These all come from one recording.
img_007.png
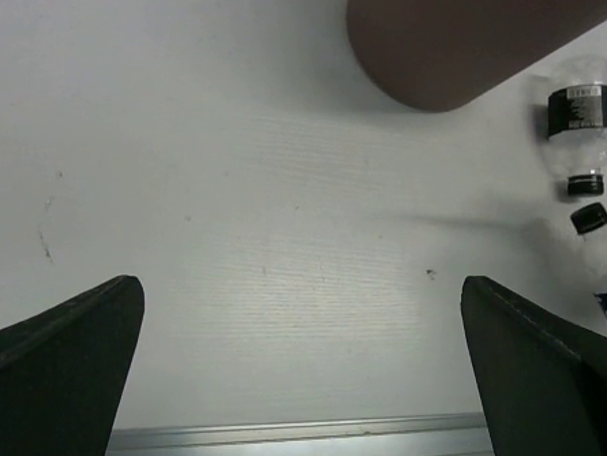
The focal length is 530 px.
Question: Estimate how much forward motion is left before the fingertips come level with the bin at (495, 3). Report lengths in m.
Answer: 0.239

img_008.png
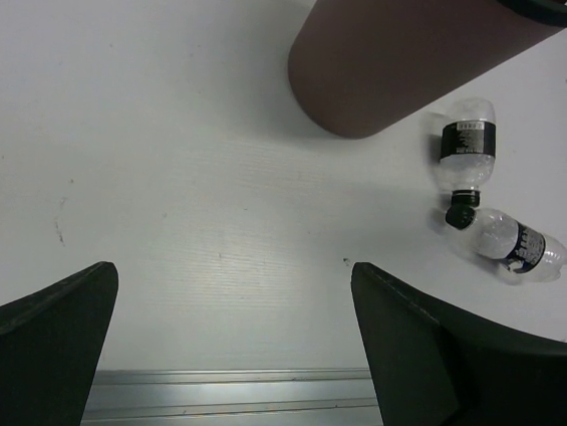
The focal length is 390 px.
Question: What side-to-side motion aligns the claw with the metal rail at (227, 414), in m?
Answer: left by 0.014

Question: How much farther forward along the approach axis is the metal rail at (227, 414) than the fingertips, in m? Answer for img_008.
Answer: 0.015

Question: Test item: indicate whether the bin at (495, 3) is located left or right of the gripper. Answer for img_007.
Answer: right

